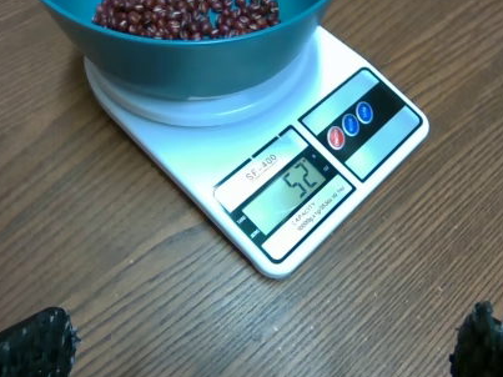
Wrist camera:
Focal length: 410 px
[request] How should the white scale seen at <280, 151> be displaced, using the camera's left/right, up/down and forward/back directions, so that it sits where the display seen at <297, 182> is?
[reply] 1.0 centimeters to the right, then 1.8 centimeters down, then 0.5 centimeters back
[request] Is the display wider than 1 centimeter in width?
A) No
B) Yes
[reply] B)
[request] Imagine someone sliding the teal bowl seen at <175, 69> over to the white scale seen at <280, 151>. Right or left, in the image?
A) left
B) right
[reply] B)
[request] Moving the teal bowl seen at <175, 69> toward the white scale seen at <280, 151>: up or down, as seen in the picture?
A) down
B) up
[reply] A)
